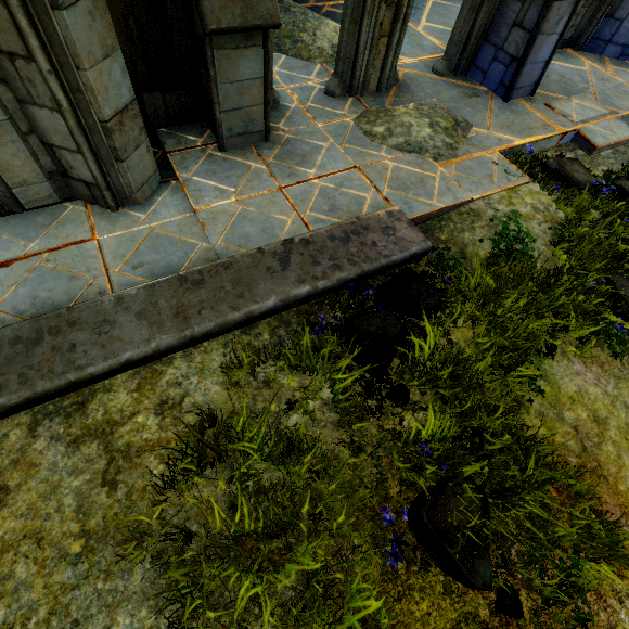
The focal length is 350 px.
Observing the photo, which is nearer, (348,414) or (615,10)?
(348,414)

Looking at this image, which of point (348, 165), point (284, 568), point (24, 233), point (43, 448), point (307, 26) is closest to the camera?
point (284, 568)

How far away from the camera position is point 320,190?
4.30m

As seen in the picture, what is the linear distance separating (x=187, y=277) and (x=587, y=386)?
13.7 feet

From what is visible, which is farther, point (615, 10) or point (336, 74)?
point (615, 10)

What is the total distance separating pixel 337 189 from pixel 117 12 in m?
2.88

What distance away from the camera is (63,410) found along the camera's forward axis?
2784 mm

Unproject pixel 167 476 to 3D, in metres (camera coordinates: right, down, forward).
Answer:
(-1.00, 1.10, 2.31)

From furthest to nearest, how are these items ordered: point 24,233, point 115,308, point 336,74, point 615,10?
point 615,10
point 336,74
point 24,233
point 115,308

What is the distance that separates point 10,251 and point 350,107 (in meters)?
4.85

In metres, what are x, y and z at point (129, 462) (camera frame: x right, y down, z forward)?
(-1.39, 1.11, 2.56)

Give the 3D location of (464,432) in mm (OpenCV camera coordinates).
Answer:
(1249, 984, 2918)

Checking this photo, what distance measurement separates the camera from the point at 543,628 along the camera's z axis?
7.60ft

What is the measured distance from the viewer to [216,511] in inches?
85.6

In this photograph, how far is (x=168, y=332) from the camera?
117 inches

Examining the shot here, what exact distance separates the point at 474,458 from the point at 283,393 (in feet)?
5.21

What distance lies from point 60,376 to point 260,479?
1774 millimetres

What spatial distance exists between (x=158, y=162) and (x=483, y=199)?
418 centimetres

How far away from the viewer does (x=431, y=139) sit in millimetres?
5020

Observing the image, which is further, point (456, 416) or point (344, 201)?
point (344, 201)

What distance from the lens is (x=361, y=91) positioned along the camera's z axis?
18.2 ft

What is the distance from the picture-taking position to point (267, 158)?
177 inches

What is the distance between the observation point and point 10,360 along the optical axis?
8.79 ft
